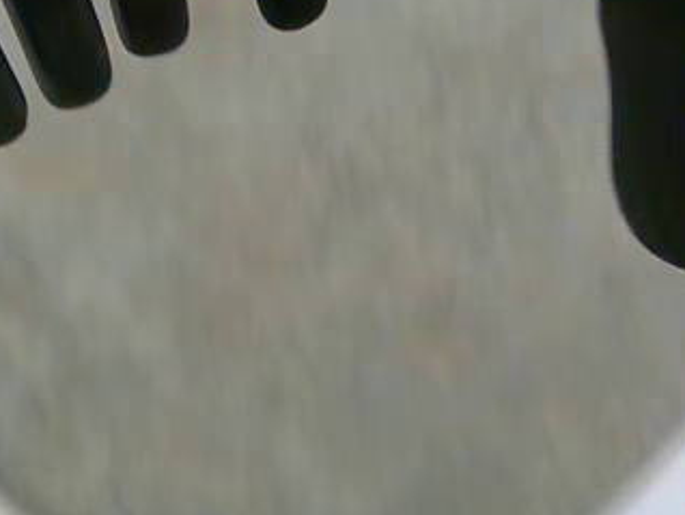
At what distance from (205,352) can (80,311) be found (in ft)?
0.27

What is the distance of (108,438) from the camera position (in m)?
0.53

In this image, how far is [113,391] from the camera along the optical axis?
1.723 feet

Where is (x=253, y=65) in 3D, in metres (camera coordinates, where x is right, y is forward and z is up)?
(-0.056, 0.524, 0.120)

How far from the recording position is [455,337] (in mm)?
538

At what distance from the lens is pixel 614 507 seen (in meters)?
0.55

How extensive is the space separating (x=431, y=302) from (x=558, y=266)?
0.08 metres

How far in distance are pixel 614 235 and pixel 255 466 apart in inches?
10.52

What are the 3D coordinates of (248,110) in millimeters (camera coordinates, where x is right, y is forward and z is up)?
(-59, 525, 92)

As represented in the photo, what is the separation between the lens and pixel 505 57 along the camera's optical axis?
53.5 centimetres

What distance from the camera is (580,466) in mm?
546

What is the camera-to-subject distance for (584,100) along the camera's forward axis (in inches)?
21.25

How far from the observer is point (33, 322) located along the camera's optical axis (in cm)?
52.0

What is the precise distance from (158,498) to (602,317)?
0.986ft

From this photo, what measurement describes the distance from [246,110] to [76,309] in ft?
0.54

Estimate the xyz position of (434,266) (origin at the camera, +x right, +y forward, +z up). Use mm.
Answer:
(56, 536, -5)

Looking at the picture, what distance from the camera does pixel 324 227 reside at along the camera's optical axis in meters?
0.53

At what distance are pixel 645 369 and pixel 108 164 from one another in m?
0.36
